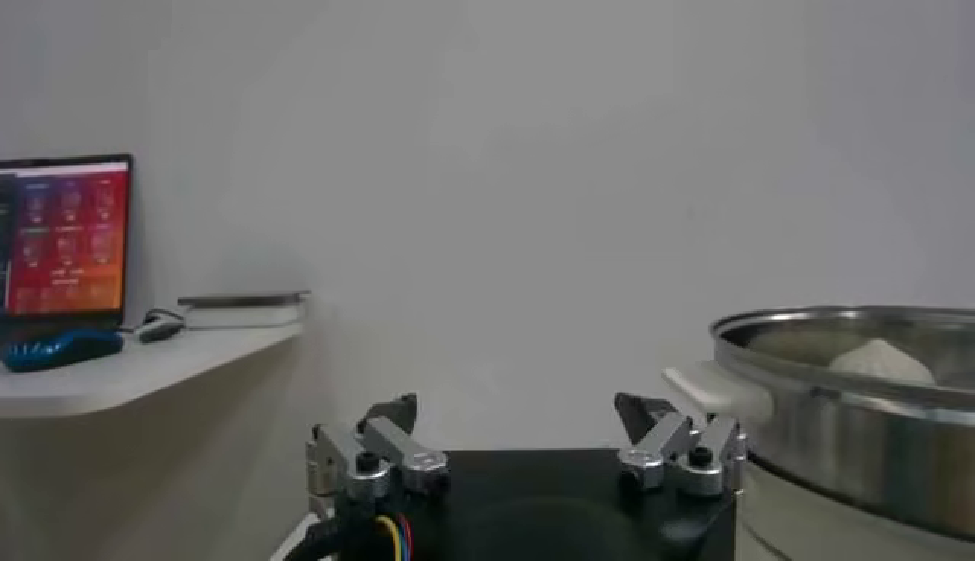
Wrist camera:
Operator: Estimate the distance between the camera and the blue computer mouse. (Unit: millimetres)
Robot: roughly 459 mm
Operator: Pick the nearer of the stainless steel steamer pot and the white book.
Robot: the stainless steel steamer pot
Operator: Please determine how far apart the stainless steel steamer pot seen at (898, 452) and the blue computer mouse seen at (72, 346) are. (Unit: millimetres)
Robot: roughly 628 mm
